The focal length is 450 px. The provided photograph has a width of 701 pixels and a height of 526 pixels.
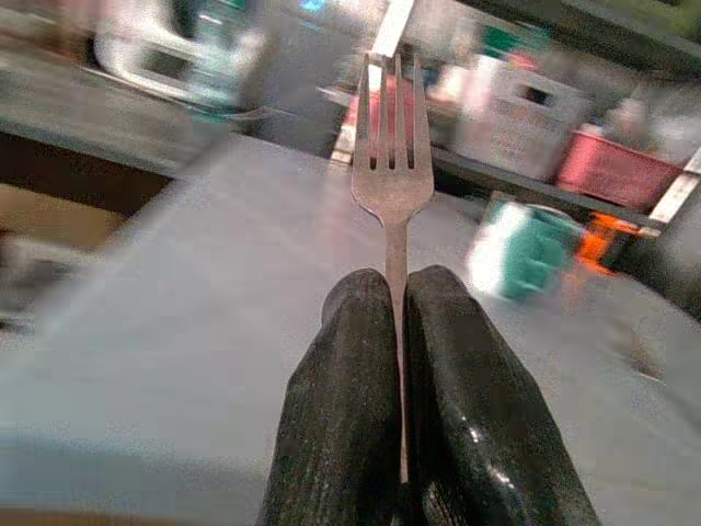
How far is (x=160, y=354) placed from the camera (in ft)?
0.775

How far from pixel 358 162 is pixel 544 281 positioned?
1.243 ft

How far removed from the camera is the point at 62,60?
3.147ft

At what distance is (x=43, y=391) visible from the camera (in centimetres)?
19.2

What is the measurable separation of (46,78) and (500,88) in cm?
83.7

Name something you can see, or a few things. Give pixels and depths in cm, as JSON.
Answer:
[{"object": "metal fork", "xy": [391, 164], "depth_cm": 13.3}]

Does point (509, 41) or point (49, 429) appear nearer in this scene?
point (49, 429)

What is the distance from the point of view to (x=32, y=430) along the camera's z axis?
0.568 feet

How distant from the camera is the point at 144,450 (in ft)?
0.590

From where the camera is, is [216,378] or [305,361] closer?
[305,361]

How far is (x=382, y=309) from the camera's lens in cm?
7.7

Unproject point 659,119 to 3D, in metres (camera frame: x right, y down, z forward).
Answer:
(0.720, -0.316, 1.030)

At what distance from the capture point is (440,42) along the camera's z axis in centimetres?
109.7

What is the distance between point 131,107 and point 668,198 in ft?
3.753

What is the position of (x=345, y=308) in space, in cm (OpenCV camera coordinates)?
(-0.1, 0.9, 7.7)

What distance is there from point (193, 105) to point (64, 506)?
0.781 metres

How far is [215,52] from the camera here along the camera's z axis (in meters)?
0.794

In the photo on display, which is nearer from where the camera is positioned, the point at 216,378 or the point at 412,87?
the point at 412,87
